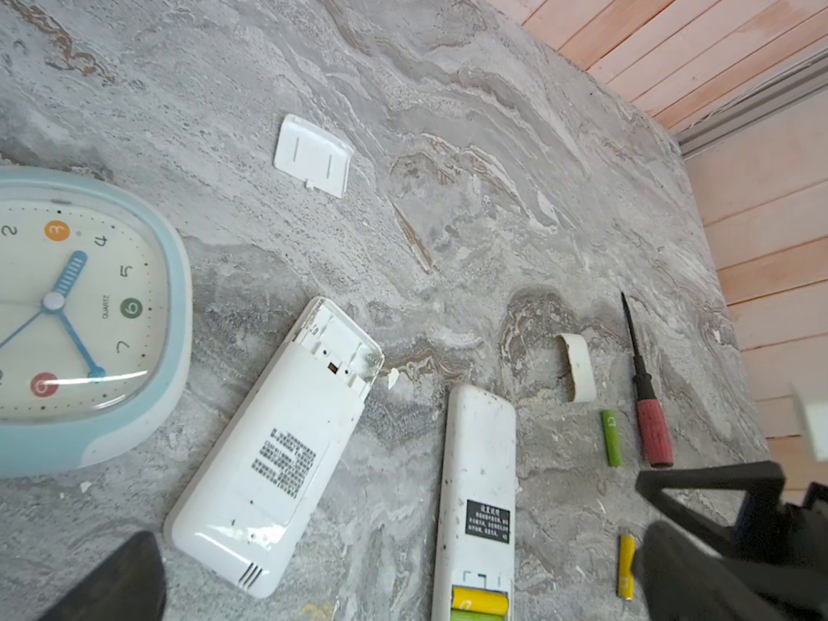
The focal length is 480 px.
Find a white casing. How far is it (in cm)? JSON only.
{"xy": [235, 522], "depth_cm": 20.2}
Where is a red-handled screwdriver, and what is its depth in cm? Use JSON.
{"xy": [655, 435], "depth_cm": 43.3}
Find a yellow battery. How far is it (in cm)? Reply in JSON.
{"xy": [469, 599], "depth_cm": 26.4}
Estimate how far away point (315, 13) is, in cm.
34.3
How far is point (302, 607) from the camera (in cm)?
22.5
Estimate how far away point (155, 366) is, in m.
0.183
